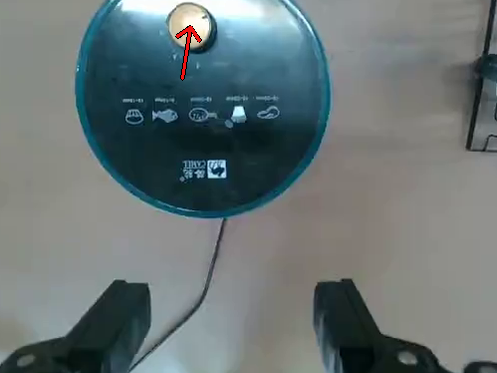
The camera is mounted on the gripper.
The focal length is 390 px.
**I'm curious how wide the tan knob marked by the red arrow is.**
Approx. 3.6cm.

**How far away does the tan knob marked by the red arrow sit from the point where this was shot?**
Approx. 28.2cm.

